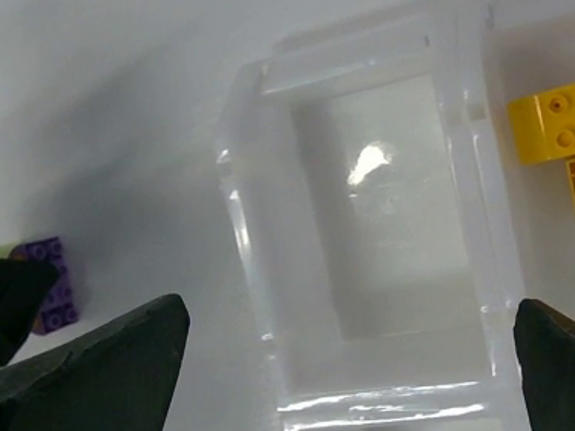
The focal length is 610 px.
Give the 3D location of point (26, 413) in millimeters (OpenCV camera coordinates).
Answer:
(-36, 27, 87)

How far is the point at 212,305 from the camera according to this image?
0.396 m

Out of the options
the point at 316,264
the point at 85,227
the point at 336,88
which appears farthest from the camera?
the point at 85,227

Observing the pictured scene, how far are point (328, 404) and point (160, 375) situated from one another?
0.165 m

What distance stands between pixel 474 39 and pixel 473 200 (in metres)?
0.071

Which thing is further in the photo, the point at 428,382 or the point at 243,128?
the point at 243,128

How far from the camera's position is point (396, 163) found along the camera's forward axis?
13.21 inches

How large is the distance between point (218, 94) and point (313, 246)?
10.9cm

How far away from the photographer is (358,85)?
12.69 inches

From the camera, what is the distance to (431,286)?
13.20 inches

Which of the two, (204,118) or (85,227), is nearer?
(204,118)

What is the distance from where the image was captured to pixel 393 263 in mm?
343

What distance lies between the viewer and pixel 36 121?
0.433 meters

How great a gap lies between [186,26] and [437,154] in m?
0.172

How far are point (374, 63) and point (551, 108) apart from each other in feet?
0.283

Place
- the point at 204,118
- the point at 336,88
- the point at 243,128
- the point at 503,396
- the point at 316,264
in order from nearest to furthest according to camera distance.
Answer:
the point at 503,396 < the point at 243,128 < the point at 336,88 < the point at 316,264 < the point at 204,118

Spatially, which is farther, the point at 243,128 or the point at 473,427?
the point at 473,427

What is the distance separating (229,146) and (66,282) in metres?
0.200

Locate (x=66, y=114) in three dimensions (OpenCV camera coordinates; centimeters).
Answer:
(-14.4, -6.7, 42.2)

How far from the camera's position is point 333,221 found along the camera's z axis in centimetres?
35.5

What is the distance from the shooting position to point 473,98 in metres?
0.243

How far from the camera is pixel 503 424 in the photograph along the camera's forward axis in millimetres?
251

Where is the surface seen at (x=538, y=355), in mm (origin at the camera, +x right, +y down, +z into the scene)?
(53, 29, 120)
